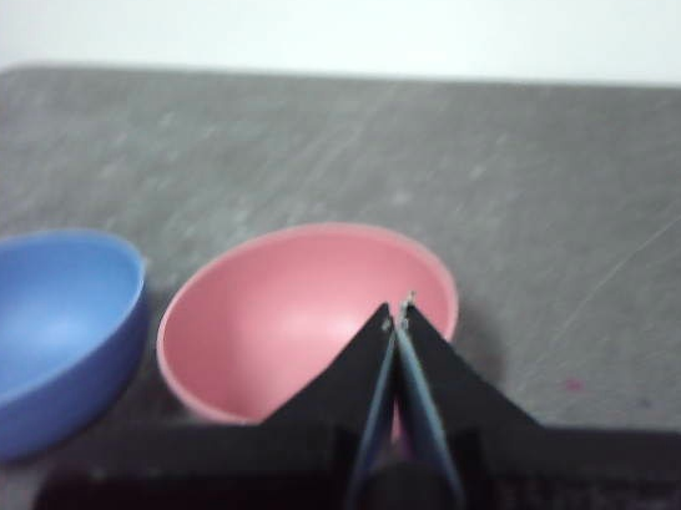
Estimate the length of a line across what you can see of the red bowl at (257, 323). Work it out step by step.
Actual span ≈ 15.2 cm
Edge pixels: (161, 371), (432, 254)
Span in the image = sqrt((432 - 161)^2 + (371 - 254)^2) = 295 px
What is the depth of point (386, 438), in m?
0.108
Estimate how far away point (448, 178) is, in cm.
55.3
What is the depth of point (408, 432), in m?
0.107
